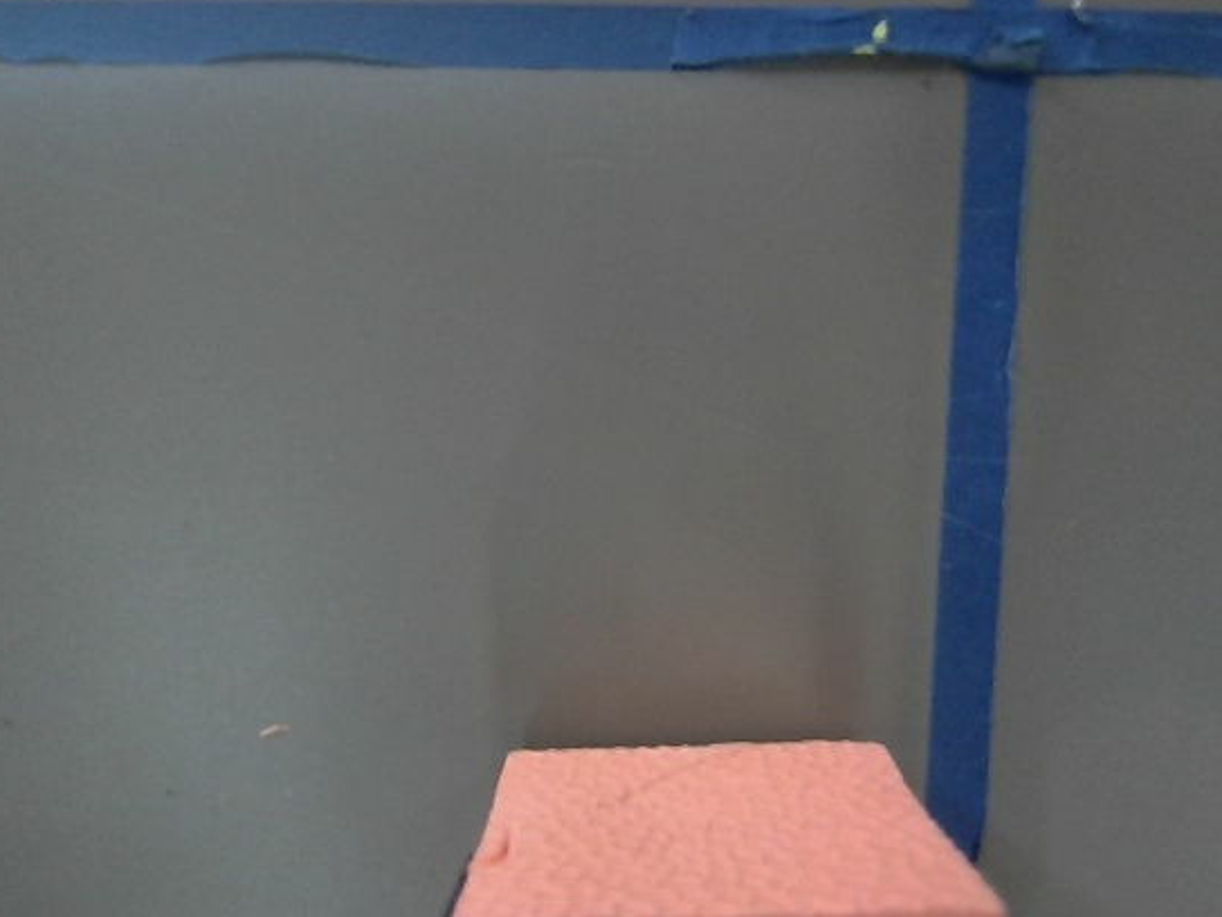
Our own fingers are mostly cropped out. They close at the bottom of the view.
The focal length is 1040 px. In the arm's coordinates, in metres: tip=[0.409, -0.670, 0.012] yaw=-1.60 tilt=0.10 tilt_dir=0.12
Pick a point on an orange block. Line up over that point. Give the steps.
Orange block: at (713, 904)
Going straight down, the gripper lands at: (694, 875)
Offset right in the image ≈ -0.001 m
Offset up in the image ≈ 0.018 m (measured parallel to the ground, though from here the point appears below the landing spot)
Image right, in the arm's axes = (cos(yaw), sin(yaw)) = (cos(-1.60), sin(-1.60)) = (-0.029, -1.000)
Image up, in the arm's axes = (-sin(yaw), cos(yaw)) = (1.000, -0.029)
Move = offset right × image right + offset up × image up = -0.001 × (-0.029, -1.000) + 0.018 × (1.000, -0.029) = (0.018, 0.000) m
Target = tip + move = (0.409, -0.670) + (0.018, 0.000) = (0.427, -0.670) m
Distance to move = √(0.018² + 0.000²) = 0.018 m
Lined up already (within 0.02 m)? 0.018 < 0.02, so yes
